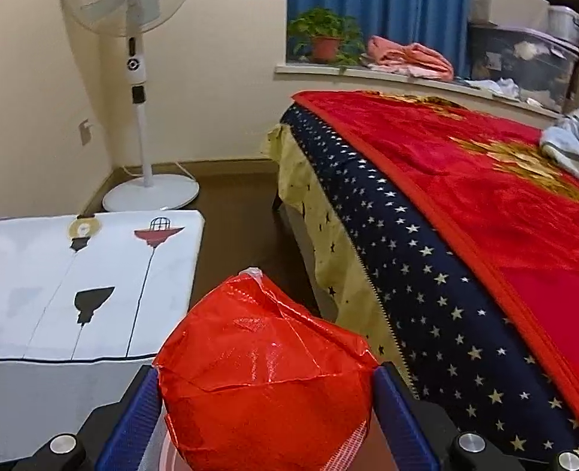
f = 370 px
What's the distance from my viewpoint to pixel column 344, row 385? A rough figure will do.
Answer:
~102 mm
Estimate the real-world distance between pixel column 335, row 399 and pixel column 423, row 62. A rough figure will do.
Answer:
~1811 mm
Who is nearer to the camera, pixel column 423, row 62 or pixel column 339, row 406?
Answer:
Pixel column 339, row 406
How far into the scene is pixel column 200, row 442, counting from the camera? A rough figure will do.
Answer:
~93 mm
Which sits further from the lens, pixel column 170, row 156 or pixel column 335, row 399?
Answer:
Pixel column 170, row 156
